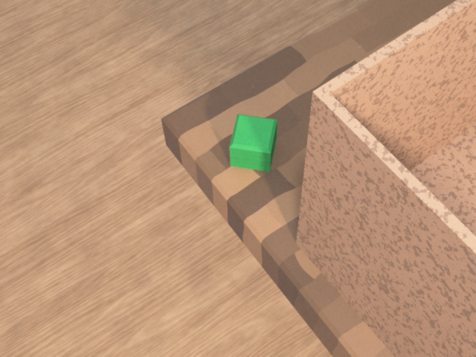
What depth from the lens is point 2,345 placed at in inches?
48.09

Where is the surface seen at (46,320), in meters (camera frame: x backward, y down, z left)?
(-1.242, 0.238, 0.322)

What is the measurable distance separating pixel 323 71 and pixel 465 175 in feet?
0.312

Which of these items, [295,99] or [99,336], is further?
[99,336]

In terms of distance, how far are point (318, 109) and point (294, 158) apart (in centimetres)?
12.5

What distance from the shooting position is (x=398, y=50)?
0.850 feet

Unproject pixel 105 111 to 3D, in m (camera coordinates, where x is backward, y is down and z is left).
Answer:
(-1.457, -0.133, 0.262)

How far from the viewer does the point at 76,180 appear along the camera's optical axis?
4.523 ft

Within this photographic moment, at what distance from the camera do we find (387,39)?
1.365 feet

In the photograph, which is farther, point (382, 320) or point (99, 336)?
point (99, 336)

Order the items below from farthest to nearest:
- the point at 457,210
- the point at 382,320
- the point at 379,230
1. the point at 457,210
2. the point at 382,320
3. the point at 379,230

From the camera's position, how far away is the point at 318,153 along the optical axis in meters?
0.274

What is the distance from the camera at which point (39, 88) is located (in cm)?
148.9

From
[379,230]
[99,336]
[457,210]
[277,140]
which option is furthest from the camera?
[99,336]

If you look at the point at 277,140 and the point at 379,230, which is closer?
the point at 379,230

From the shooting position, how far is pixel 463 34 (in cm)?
28.6

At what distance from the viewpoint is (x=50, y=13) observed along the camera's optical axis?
1.591 metres

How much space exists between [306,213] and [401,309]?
0.058 meters

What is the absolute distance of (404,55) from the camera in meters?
0.265

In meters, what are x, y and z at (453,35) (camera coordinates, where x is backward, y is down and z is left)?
(-0.280, -0.054, -0.081)

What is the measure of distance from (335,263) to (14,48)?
1358 mm

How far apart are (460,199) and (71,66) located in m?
1.263

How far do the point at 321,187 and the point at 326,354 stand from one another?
0.962 m
